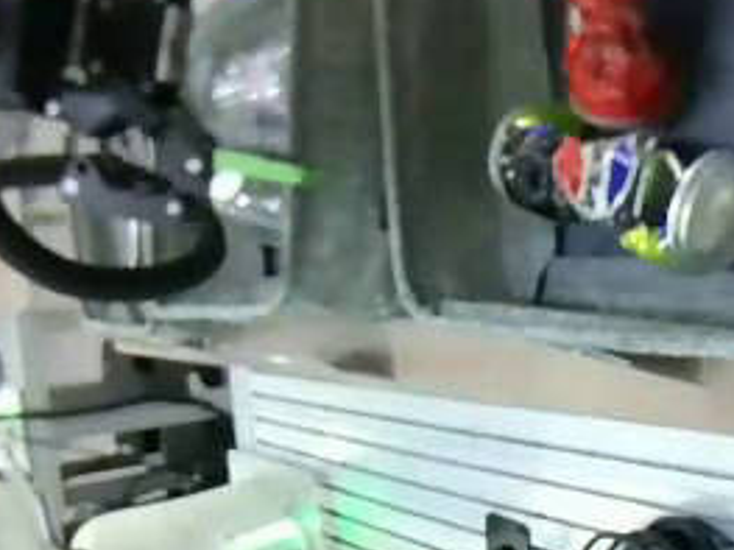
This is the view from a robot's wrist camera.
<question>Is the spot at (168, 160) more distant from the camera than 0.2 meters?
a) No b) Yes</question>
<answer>b)</answer>
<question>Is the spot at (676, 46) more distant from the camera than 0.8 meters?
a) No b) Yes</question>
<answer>a)</answer>
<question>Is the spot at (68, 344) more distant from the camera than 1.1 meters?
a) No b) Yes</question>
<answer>b)</answer>
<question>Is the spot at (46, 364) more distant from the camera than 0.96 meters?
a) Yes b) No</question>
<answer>a)</answer>
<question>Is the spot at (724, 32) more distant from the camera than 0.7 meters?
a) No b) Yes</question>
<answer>a)</answer>
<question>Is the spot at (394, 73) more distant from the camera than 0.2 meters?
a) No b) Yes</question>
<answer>b)</answer>
